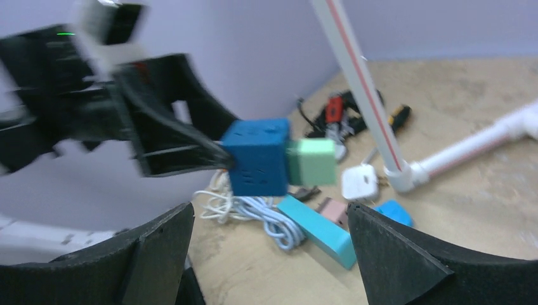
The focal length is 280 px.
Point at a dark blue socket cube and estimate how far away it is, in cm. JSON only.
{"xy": [254, 140], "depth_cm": 24.9}
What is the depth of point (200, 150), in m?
0.247
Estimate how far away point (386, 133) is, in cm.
35.1
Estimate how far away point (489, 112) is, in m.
0.439
